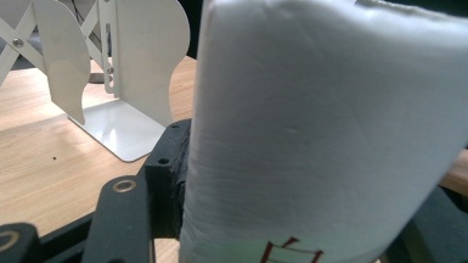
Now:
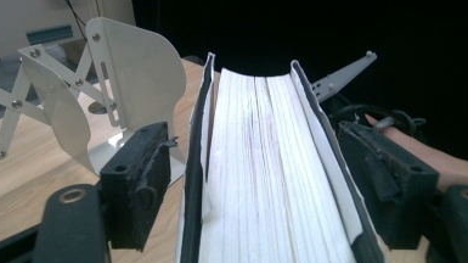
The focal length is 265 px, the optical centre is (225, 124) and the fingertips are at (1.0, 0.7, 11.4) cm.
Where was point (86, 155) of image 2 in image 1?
[81, 112]
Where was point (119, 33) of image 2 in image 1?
out of view
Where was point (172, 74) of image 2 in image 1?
[176, 37]
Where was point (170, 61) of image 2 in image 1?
[177, 23]
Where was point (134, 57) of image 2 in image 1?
[140, 21]
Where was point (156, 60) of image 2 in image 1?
[162, 23]
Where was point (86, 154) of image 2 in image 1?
[81, 111]
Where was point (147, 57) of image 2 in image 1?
[154, 21]
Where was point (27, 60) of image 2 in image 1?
out of view
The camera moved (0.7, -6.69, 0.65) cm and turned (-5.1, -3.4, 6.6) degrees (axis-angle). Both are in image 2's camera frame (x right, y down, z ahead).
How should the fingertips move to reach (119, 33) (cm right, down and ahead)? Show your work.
In image 1: out of view, so can't triangulate
Estimated depth ≈ 31.0 cm
Right of the camera = (x - centre x) * depth / focal length = (119 - 225) * 31.0 / 265 = -12.4 cm
Down from the camera = (y - centre y) * depth / focal length = (33 - 124) * 31.0 / 265 = -10.6 cm
Offset = (right, down, depth) - fingertips = (-12.4, -10.6, 31.0) - (1.0, 0.7, 11.4) = (-13.4, -11.3, 19.6) cm
Between the fingers? no
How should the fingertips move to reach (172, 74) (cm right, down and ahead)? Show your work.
In image 1: (176, 37)
Lens distortion: small
With the camera's turn undone = (176, 37) rotated by (5.1, 3.4, -6.6) degrees = (180, 17)
Disparity in y = 17 - 74 = -57 px
Pixels from centre = 17 - 124 = -107 px
Depth = (focal length * move down - pixels from centre * move ahead) / disparity = (265 * (-6.69) - (-107) * 0.65) / (-57) = (-1772.85 - (-69.55)) / (-57) = -1703.3 / (-57) = 29.9 cm
Right of the camera = (x - centre x) * depth / focal length = (172 - 225) * 29.9 / 265 = -6.0 cm
Down from the camera = (y - centre y) * depth / focal length = (74 - 124) * 29.9 / 265 = -5.6 cm
Offset = (right, down, depth) - fingertips = (-6.0, -5.6, 29.9) - (1.0, 0.7, 11.4) = (-7.0, -6.3, 18.5) cm
Between the fingers? no
